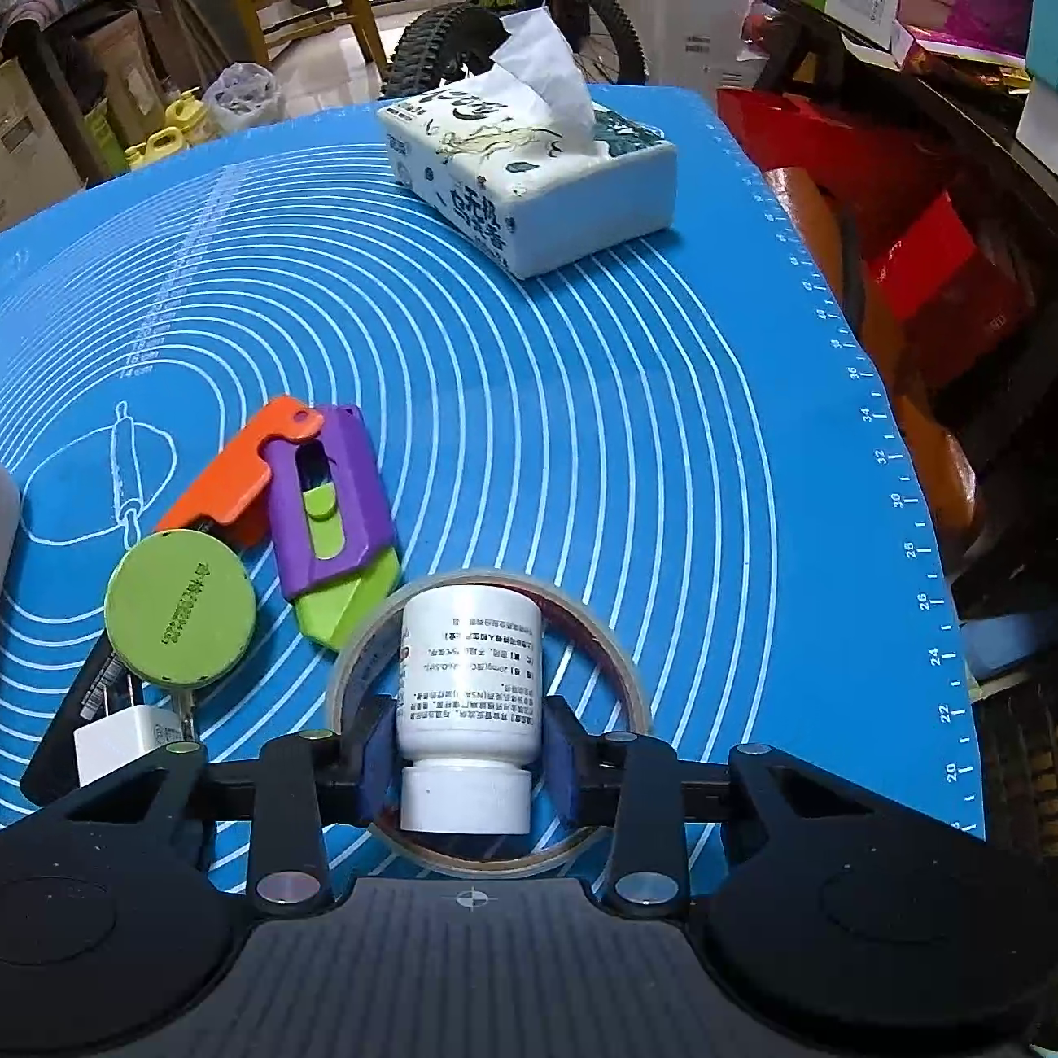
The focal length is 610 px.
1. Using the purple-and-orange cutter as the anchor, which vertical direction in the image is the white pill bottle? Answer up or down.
Down
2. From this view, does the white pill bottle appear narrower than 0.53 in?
No
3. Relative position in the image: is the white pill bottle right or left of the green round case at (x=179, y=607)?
Right
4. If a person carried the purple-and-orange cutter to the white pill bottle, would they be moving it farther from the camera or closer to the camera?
Closer
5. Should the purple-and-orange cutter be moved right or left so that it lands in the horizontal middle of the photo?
Right
